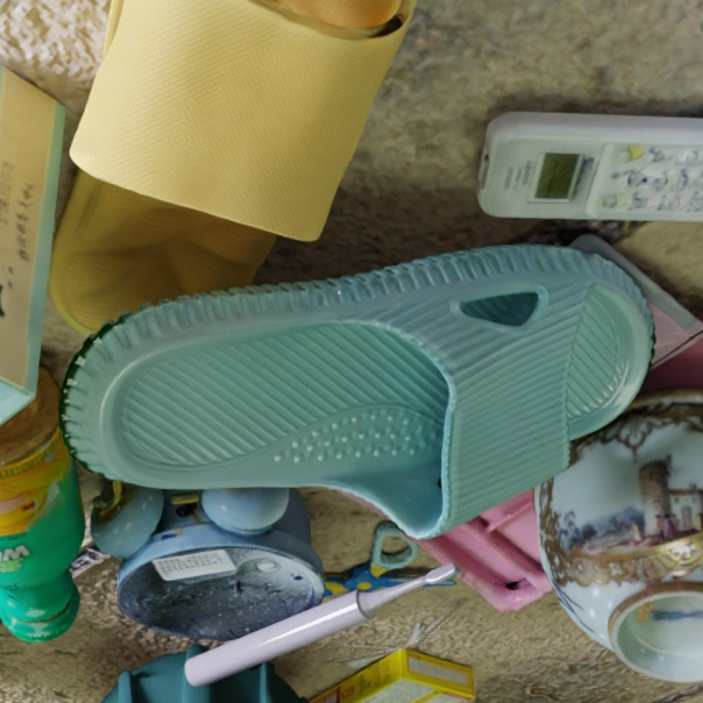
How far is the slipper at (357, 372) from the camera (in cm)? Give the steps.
Edge pixels: (71, 450), (654, 349)
Real size across the line of sight ≈ 24.6 cm
Size in the image = √((654 - 71)² + (450 - 349)²) = 592 px
Focal length ≈ 1250 px
Distance from the camera = focal length · real size / size in the image = 1250 · 24.6 / 592 = 51.9 cm
